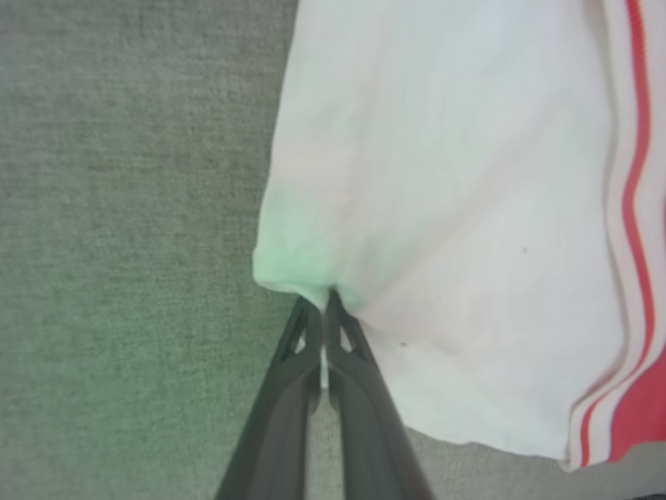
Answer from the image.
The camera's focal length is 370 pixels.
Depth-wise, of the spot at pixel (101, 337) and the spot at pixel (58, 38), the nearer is the spot at pixel (58, 38).
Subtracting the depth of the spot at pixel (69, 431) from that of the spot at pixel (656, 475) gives 5.9 cm.
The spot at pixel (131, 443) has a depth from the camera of 9.8 cm.
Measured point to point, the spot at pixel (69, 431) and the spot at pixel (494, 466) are 13.2 cm apart.
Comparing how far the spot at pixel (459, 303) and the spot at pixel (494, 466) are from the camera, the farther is the spot at pixel (494, 466).
